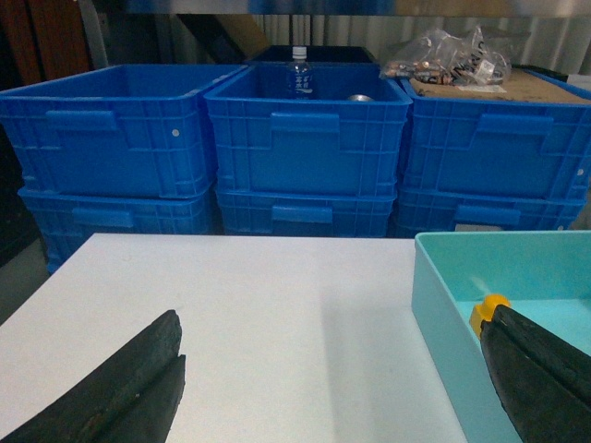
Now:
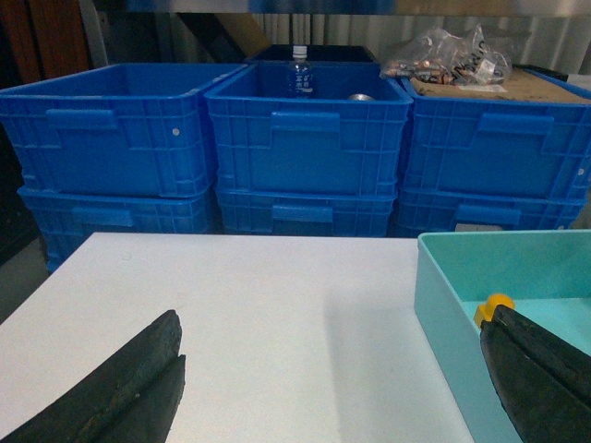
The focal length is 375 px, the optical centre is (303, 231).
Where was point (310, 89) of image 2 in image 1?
[310, 89]
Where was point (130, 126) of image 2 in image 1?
[130, 128]
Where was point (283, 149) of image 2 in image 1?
[283, 150]
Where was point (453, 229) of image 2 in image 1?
[453, 229]
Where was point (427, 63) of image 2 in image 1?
[426, 63]
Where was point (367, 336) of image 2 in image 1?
[365, 336]
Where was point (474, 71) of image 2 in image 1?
[473, 72]
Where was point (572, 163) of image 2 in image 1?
[572, 164]
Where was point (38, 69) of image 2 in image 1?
[38, 71]
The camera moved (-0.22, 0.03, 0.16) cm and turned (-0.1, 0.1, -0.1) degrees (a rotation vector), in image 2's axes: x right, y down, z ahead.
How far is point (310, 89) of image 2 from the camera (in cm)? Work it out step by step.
Match in image 1: (310, 89)
Lens distortion: small
Corrected for the turn = (310, 89) rotated by (0.1, -0.1, 0.1) degrees = (310, 88)
Shift in y = 88 - 89 = -1 px, too small to triangulate
Depth: about 86.2 cm
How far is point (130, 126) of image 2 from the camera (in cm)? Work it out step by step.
Match in image 1: (130, 128)
Lens distortion: small
Corrected for the turn = (130, 128) rotated by (0.1, -0.1, 0.1) degrees = (129, 127)
Shift in x = 129 - 130 = -1 px, too small to triangulate
Depth: about 54.8 cm
